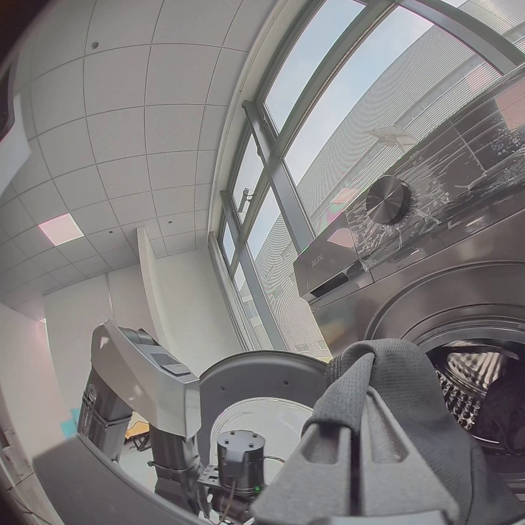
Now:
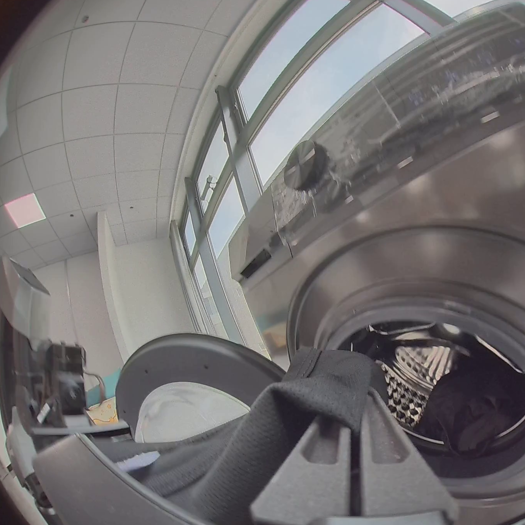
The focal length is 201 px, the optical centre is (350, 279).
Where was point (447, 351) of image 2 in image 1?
[495, 356]
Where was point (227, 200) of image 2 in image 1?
[264, 210]
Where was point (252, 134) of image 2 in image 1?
[285, 145]
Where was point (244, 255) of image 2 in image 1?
[316, 277]
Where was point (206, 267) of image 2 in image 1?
[246, 274]
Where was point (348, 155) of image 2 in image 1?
[435, 196]
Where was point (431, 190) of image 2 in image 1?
[511, 232]
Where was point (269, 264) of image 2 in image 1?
[346, 286]
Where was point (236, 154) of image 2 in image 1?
[271, 166]
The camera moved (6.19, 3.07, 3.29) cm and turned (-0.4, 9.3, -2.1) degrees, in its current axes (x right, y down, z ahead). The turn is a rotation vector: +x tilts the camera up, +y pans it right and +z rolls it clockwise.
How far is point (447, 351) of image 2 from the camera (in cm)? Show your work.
Match in image 1: (495, 356)
Lens distortion: too large to triangulate
Depth ≈ 47.2 cm
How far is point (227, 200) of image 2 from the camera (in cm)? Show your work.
Match in image 1: (264, 210)
Lens distortion: too large to triangulate
Depth ≈ 173.5 cm
